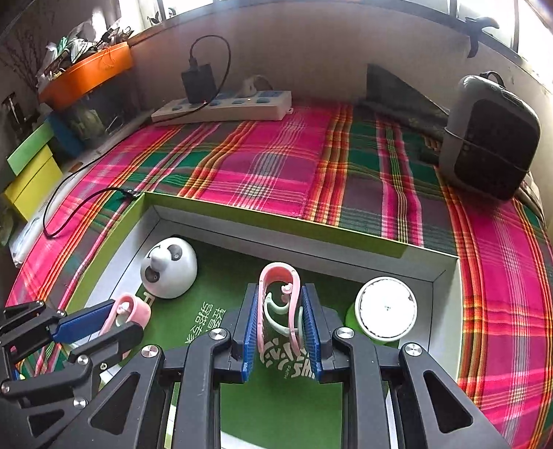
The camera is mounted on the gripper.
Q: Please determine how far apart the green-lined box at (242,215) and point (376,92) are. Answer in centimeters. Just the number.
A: 32.4
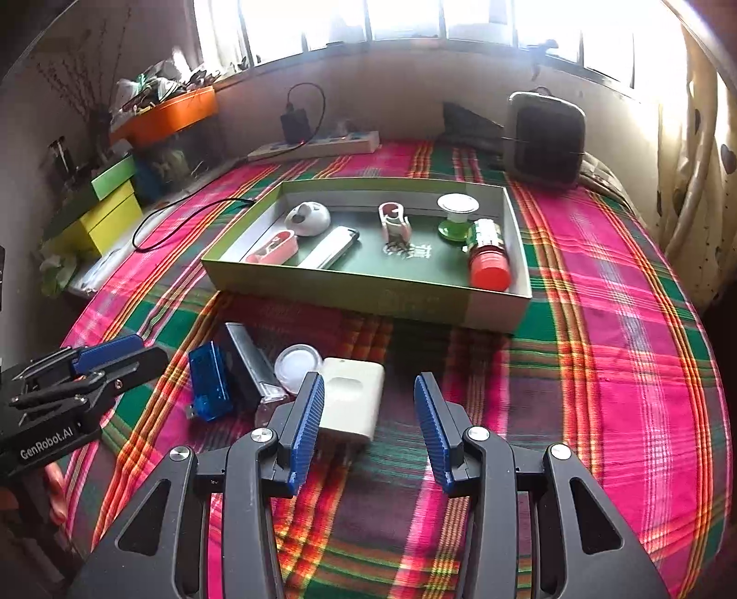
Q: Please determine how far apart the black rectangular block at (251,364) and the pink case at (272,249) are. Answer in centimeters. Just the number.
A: 12.5
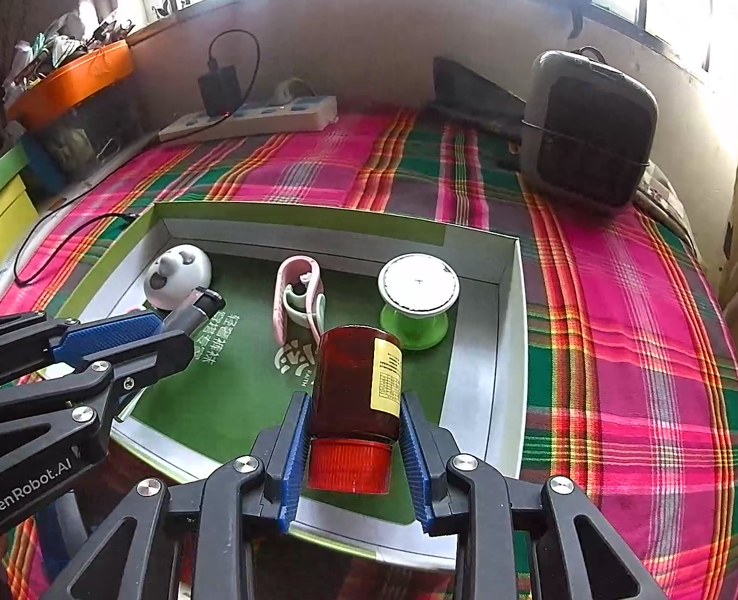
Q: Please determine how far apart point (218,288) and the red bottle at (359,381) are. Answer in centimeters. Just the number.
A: 12.2
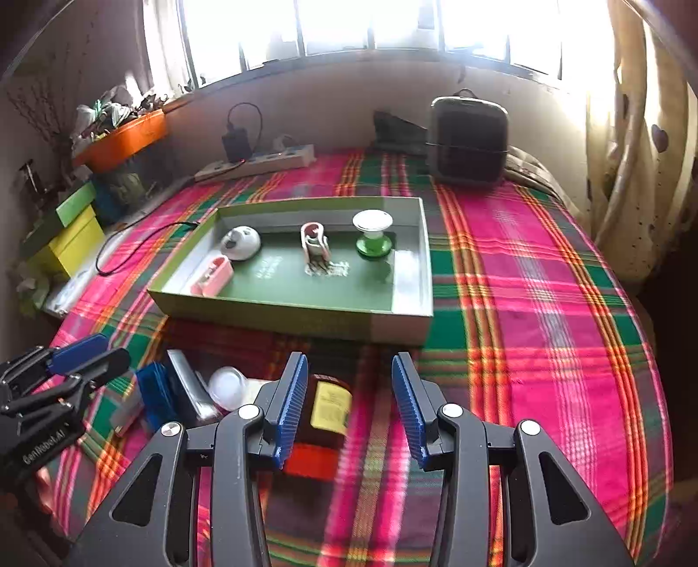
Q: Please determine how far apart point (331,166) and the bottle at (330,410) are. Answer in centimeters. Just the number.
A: 42.3
